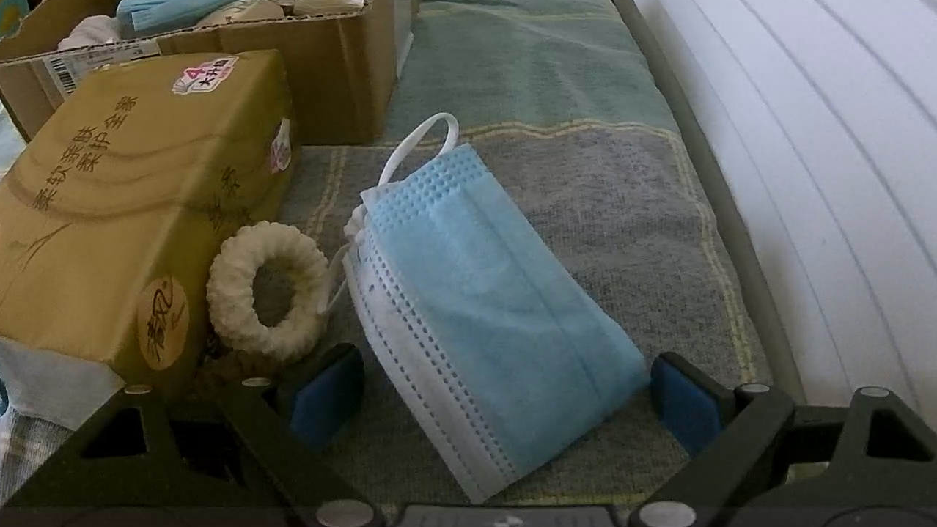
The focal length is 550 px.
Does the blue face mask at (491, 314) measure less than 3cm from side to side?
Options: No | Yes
No
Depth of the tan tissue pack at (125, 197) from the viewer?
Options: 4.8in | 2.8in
4.8in
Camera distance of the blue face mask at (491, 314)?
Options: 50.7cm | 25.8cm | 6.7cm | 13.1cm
13.1cm
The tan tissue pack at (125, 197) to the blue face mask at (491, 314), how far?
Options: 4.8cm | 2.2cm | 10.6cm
10.6cm
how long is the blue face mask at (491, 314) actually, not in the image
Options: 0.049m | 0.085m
0.085m
